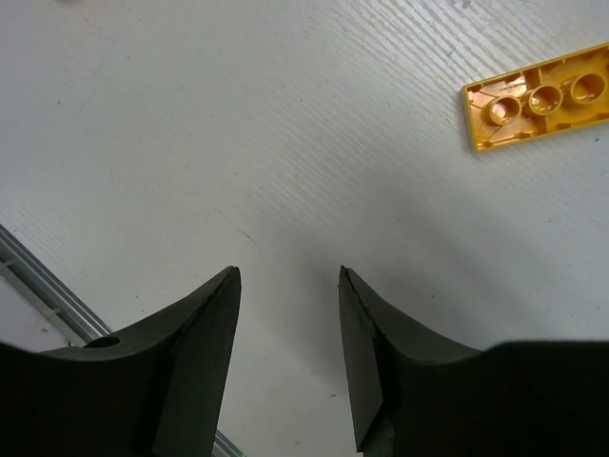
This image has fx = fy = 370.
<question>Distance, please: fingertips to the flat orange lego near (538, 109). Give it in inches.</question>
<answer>5.3 in</answer>
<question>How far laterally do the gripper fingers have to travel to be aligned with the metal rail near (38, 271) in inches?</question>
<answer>Left: 9.0 in</answer>
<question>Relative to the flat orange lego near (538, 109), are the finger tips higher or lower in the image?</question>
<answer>Lower</answer>
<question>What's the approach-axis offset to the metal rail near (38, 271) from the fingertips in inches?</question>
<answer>3.8 in</answer>
